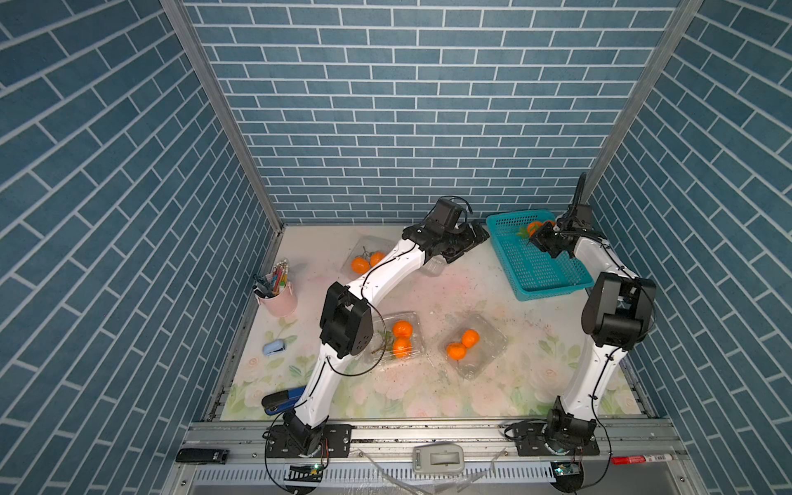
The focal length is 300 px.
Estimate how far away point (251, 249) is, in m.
1.086
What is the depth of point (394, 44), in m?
0.776
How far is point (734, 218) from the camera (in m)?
0.625
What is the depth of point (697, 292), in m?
0.705
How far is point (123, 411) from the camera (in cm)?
59.5
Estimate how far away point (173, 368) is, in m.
0.714
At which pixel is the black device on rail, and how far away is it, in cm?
(198, 456), 69.8 cm
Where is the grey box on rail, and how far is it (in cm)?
(430, 458), 70.6 cm
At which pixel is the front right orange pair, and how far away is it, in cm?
(470, 338), 87.7 cm
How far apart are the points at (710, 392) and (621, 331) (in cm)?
34.6
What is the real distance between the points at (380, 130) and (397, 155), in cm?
10.3
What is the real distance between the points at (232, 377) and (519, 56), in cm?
118.4
